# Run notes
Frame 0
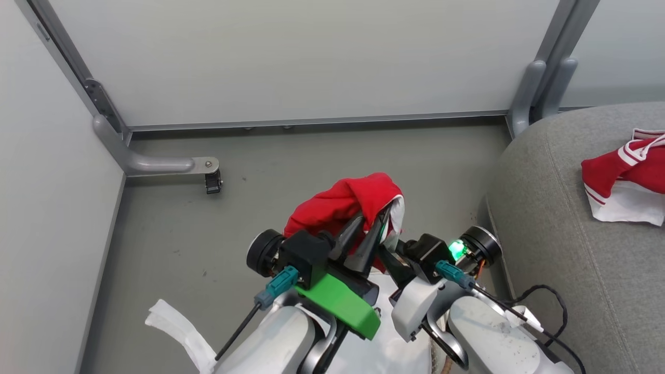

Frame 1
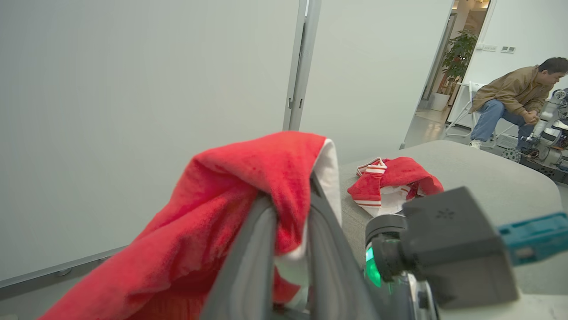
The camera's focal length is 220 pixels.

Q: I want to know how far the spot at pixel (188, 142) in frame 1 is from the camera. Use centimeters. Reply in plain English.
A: The spot at pixel (188, 142) in frame 1 is at a depth of 58.6cm.
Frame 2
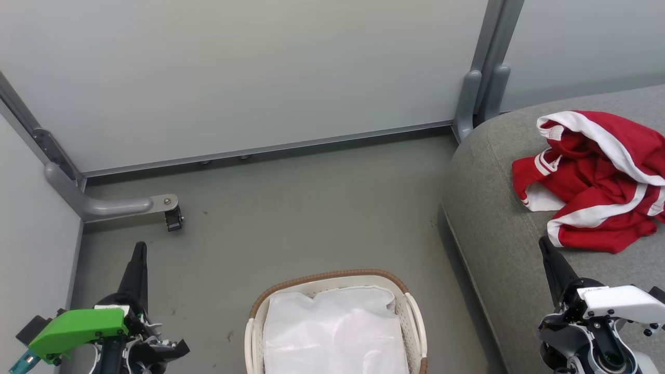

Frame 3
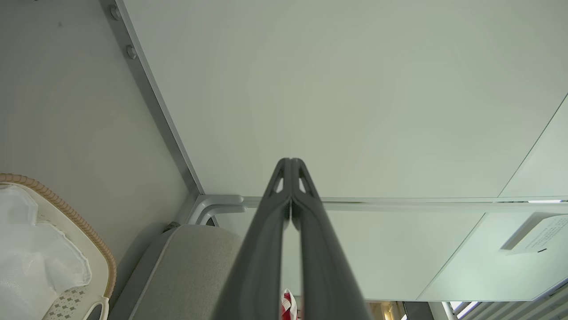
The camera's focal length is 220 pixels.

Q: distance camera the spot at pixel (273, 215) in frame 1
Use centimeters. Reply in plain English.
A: The scene depth at the spot at pixel (273, 215) in frame 1 is 7.7cm.
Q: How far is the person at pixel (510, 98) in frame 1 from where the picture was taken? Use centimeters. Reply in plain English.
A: The person at pixel (510, 98) in frame 1 has a depth from the camera of 195.7cm.
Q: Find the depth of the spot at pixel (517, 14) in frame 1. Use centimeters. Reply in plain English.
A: Along the camera's viewing axis, the spot at pixel (517, 14) in frame 1 is 251.0cm out.
